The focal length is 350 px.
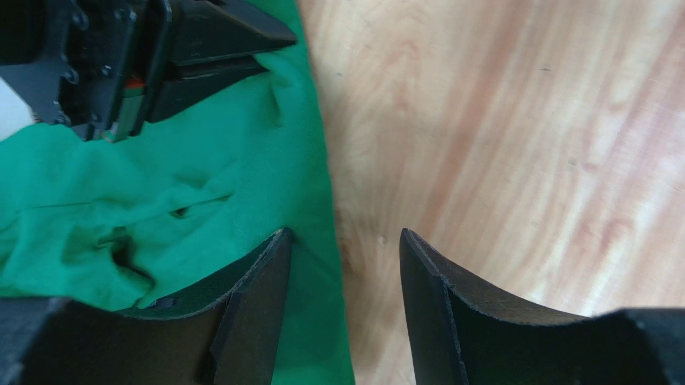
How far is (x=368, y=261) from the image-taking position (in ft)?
0.59

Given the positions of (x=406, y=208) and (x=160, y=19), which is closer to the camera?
(x=160, y=19)

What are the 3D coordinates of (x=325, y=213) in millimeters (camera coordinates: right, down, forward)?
(-11, 9, 182)

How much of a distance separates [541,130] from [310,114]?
0.11 metres

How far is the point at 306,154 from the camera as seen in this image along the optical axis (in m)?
0.18

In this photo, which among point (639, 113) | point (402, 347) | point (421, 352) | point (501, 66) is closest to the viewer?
point (421, 352)

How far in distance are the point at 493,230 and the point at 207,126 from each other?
0.17 m

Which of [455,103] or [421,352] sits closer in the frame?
[421,352]

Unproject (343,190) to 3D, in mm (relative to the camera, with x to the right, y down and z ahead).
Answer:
(-2, -3, 187)

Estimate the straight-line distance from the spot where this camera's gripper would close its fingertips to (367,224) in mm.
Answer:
34

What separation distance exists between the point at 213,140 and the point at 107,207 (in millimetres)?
92

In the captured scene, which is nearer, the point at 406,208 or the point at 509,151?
the point at 509,151

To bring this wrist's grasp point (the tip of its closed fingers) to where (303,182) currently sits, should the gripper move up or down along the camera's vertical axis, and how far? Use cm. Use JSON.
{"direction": "up", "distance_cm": 2.6}

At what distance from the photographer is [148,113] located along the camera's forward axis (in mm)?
136

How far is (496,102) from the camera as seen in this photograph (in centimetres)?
15.3

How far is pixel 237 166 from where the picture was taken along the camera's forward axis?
0.20 m

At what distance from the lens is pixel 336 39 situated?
7.35 inches

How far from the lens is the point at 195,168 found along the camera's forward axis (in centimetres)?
21.8

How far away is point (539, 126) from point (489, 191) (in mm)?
34

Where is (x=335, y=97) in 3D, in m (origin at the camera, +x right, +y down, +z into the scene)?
(-0.006, -0.053, 0.188)

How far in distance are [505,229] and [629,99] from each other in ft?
0.22

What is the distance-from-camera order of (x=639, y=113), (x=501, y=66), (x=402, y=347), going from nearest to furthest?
(x=639, y=113) → (x=501, y=66) → (x=402, y=347)

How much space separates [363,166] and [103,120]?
4.43 inches

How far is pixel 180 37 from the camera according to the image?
116 millimetres

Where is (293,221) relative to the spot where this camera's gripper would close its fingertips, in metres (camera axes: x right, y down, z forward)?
(-0.027, -0.006, 0.029)

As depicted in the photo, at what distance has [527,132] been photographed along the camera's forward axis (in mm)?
148

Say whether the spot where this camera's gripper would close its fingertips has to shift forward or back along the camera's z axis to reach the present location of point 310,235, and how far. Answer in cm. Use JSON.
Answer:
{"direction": "forward", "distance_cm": 2.9}
